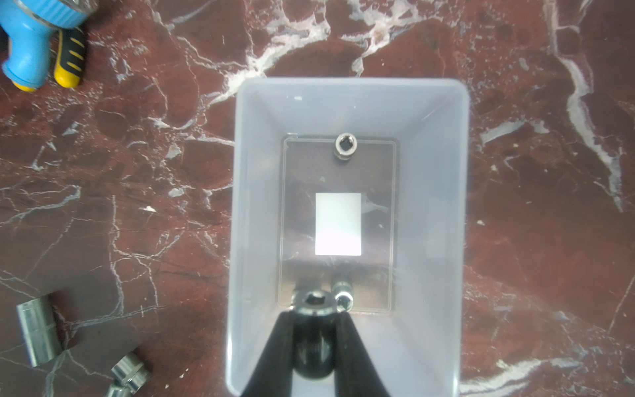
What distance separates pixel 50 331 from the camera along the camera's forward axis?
18.2 cm

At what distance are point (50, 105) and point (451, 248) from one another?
12.59 inches

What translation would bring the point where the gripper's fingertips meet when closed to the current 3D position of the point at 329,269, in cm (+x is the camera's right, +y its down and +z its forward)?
(1.3, 0.3, 8.0)

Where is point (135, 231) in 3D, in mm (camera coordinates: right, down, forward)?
(-147, 28, 187)

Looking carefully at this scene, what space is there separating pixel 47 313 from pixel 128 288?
0.219 ft

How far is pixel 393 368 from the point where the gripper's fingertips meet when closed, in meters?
0.064

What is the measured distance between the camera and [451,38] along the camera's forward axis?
17.3cm

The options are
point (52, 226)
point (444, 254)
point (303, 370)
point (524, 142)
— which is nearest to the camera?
point (303, 370)

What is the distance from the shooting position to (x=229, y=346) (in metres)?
0.109

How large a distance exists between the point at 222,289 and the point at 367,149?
0.157 metres

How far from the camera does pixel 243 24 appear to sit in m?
0.183

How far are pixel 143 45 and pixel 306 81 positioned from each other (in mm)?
175

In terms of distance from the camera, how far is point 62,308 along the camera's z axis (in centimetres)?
19.1

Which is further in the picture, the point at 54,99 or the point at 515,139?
the point at 54,99

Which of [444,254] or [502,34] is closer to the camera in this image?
[444,254]

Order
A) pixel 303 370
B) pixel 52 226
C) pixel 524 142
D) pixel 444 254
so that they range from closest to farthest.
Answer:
1. pixel 303 370
2. pixel 444 254
3. pixel 524 142
4. pixel 52 226

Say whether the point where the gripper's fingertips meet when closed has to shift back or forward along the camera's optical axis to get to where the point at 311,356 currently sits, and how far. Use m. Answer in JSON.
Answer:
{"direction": "back", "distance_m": 0.019}

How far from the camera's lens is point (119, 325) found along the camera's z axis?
0.188m

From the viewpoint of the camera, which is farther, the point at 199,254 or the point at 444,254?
the point at 199,254

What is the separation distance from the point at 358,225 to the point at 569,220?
15.7cm

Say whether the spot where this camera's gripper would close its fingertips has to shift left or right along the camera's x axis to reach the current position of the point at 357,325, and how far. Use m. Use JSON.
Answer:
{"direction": "right", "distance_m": 0.032}

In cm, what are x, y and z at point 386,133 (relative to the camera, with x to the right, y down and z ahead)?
(5.4, -4.3, 16.3)

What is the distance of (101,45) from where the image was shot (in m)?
0.190

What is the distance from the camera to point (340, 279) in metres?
0.175

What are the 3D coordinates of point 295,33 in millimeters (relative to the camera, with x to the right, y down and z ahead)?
(-13, -122, 180)

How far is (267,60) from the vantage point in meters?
0.182

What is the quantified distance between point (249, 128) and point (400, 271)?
0.475ft
